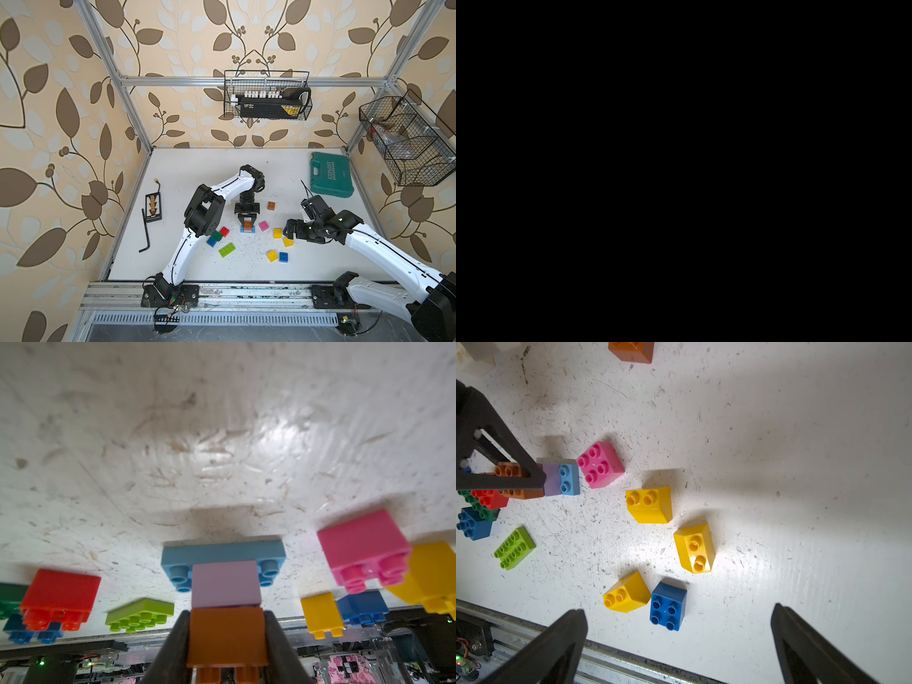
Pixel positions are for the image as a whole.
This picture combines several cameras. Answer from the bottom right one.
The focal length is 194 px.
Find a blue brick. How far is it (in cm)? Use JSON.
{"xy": [668, 605], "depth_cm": 18.5}
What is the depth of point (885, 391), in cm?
13.4
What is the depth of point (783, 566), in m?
0.168
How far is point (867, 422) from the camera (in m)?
0.139
